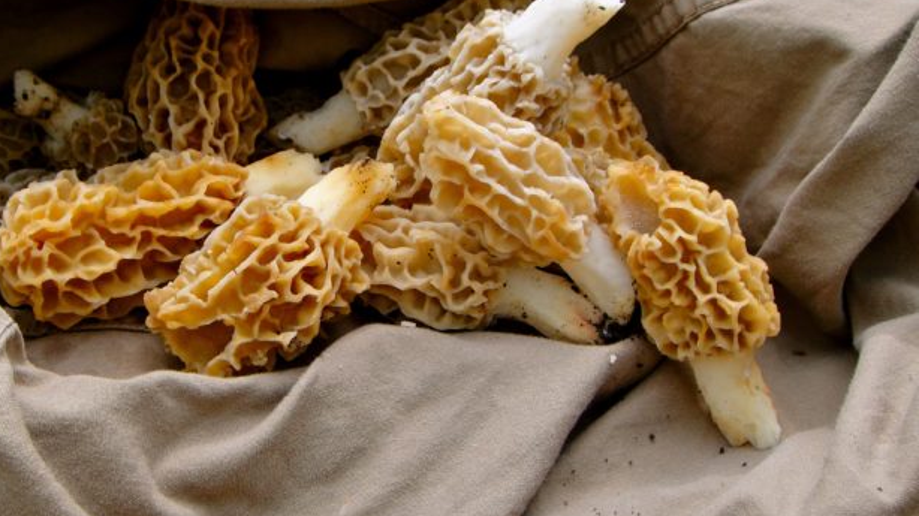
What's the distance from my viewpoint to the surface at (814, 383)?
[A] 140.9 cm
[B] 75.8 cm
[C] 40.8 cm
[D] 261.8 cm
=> [C]
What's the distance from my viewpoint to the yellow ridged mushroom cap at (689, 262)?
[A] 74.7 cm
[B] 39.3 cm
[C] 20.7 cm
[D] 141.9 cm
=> [B]
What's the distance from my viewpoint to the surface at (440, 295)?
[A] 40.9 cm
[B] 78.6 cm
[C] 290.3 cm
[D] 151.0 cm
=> [A]
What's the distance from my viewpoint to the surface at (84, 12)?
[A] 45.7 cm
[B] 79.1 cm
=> [A]
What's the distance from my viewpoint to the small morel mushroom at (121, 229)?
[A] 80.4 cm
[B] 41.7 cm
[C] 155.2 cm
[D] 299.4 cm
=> [B]
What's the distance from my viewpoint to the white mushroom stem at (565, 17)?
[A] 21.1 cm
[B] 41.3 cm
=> [B]
